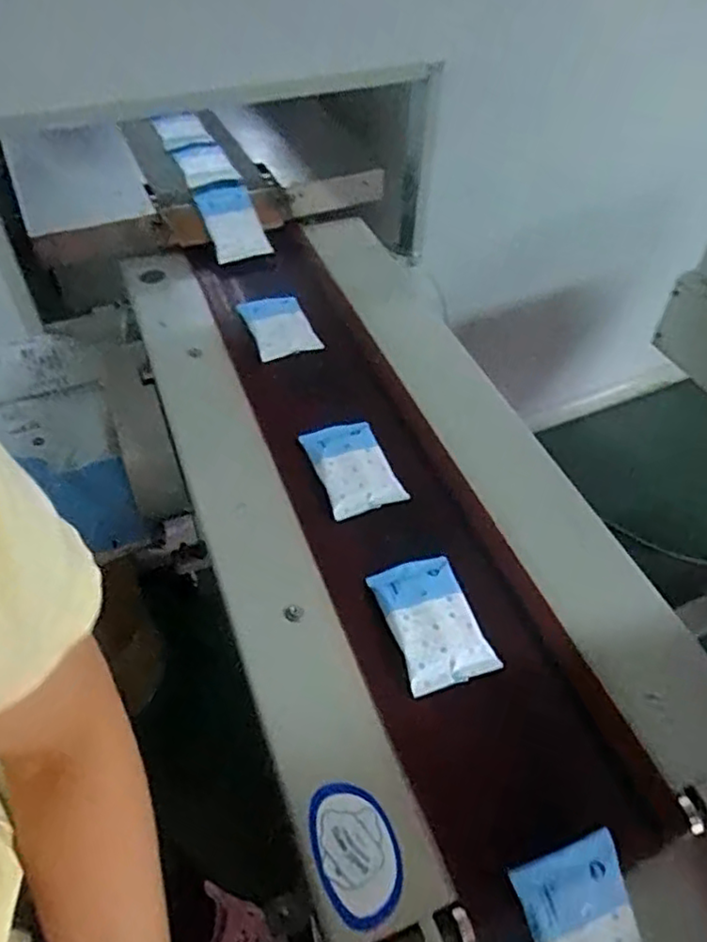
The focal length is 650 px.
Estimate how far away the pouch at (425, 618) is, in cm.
64.3
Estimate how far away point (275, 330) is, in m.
0.933
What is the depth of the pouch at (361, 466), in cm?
76.8
